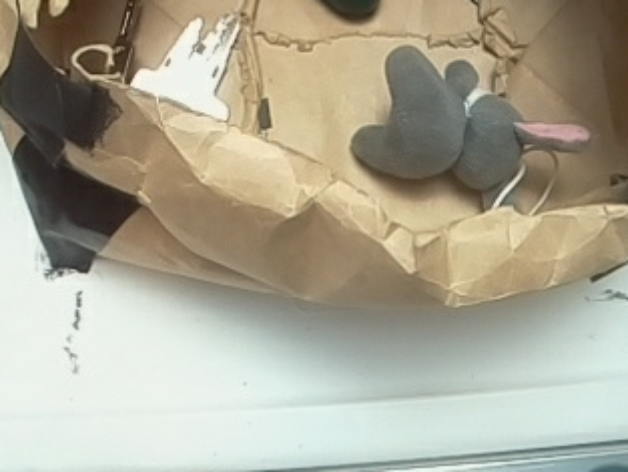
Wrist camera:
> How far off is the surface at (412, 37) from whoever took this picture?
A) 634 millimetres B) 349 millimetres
B
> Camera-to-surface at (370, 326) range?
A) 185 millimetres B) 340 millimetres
B
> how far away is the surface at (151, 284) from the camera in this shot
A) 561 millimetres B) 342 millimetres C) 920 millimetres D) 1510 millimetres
B
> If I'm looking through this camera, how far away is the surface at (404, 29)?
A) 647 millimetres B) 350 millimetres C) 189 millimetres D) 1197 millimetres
B
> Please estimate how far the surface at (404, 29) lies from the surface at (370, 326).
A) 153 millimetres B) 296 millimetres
A
